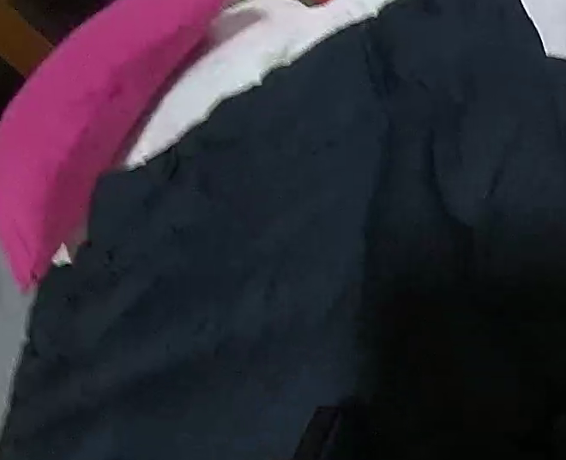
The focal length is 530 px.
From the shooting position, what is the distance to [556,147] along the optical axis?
0.144 m

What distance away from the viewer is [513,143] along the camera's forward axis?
0.500 ft

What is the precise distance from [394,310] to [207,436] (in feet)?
0.253

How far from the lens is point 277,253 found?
0.200m

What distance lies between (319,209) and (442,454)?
105mm

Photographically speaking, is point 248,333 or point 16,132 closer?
point 248,333

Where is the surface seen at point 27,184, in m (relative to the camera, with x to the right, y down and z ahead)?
(-0.292, -0.055, 0.542)

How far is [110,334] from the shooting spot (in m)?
0.246

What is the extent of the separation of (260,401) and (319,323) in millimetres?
32

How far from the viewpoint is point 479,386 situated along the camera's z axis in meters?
0.121

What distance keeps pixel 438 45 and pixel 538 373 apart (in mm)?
139

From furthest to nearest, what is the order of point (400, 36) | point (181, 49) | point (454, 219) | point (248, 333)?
point (181, 49), point (400, 36), point (248, 333), point (454, 219)

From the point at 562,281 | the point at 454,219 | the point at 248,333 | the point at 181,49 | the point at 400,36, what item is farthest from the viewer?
the point at 181,49

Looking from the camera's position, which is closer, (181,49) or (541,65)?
(541,65)

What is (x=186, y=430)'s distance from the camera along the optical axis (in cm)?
17.6

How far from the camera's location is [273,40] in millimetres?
564

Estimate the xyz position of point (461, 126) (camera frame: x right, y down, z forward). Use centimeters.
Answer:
(5.8, -3.6, 16.8)

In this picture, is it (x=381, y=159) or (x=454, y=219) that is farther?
(x=381, y=159)

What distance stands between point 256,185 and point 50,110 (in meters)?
0.417

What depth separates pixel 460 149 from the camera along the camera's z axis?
162 millimetres

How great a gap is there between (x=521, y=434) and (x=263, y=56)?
0.507 metres

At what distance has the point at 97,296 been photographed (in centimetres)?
28.4

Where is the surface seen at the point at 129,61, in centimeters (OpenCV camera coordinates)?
(-17.0, -17.4, 52.1)
